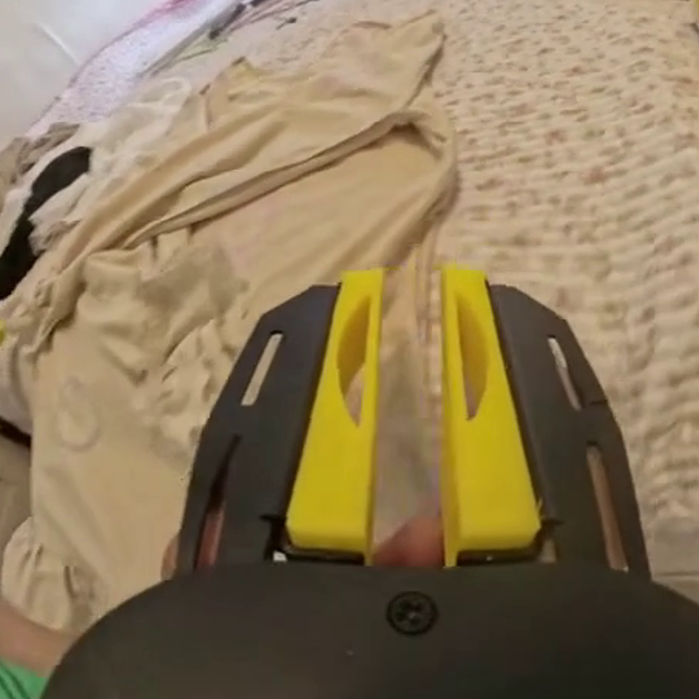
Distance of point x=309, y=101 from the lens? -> Maybe 42.3 centimeters.
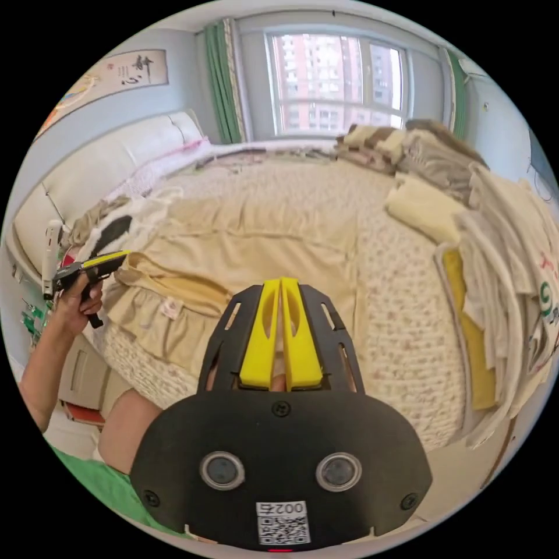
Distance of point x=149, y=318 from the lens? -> Maybe 20.4 centimeters.
